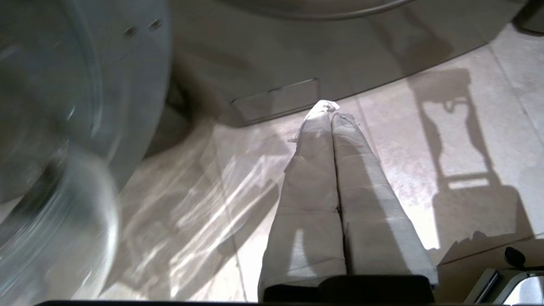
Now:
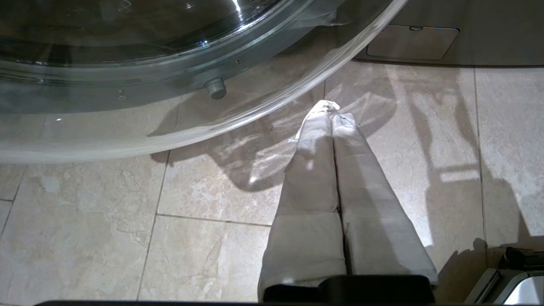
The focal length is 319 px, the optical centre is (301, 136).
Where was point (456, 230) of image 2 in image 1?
[464, 239]
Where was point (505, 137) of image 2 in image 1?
[516, 146]
